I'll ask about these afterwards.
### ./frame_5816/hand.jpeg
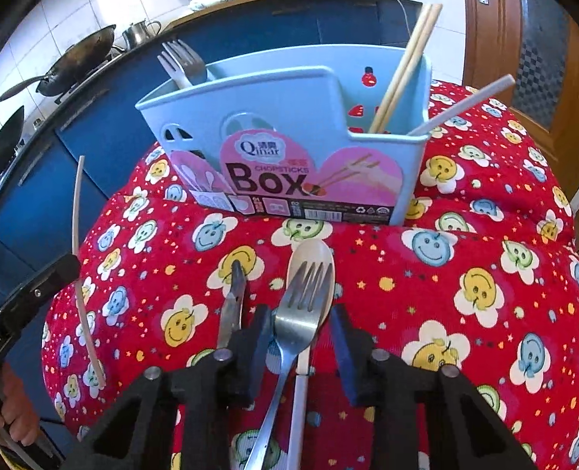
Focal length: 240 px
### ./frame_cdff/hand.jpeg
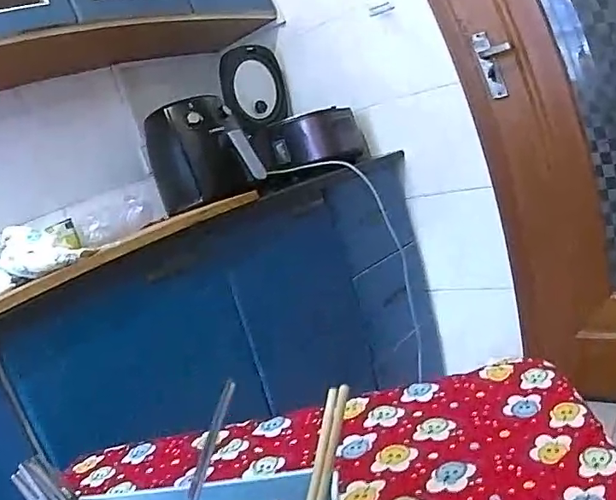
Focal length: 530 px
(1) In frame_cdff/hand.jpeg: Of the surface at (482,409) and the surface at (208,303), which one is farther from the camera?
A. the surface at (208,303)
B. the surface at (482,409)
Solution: A
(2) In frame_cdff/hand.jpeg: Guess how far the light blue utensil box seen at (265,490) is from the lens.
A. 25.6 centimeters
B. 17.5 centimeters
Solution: A
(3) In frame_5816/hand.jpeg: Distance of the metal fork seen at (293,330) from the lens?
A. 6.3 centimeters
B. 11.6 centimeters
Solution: B
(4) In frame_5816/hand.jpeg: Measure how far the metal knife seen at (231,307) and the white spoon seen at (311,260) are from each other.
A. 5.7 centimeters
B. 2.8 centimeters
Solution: A
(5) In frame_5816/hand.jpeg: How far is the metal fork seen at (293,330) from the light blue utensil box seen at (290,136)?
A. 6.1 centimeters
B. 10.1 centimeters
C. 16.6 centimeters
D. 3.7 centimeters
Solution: B
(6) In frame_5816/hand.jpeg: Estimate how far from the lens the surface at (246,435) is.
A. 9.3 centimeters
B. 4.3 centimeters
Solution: A
